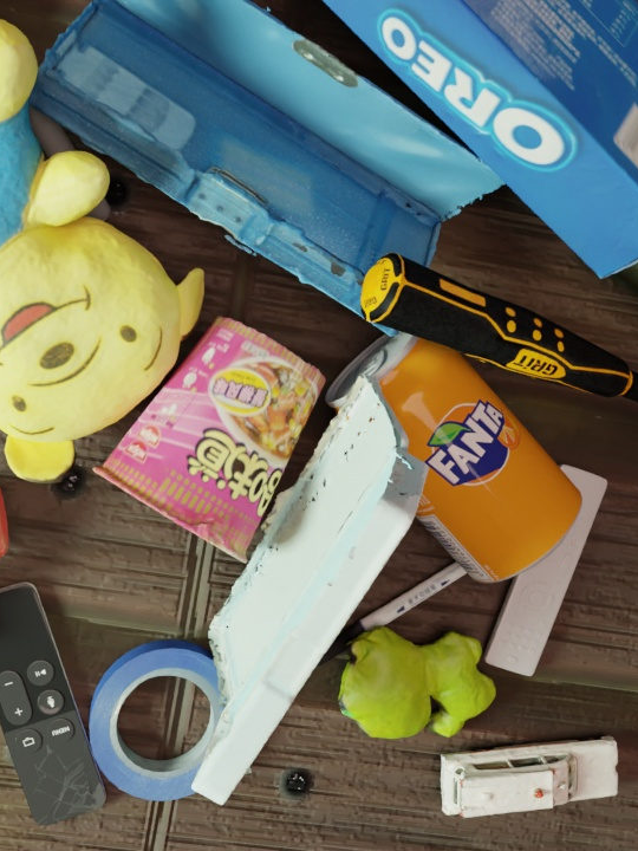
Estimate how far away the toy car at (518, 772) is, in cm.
66.5
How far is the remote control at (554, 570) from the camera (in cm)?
66.1
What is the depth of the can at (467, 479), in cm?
61.0
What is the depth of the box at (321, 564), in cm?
55.0
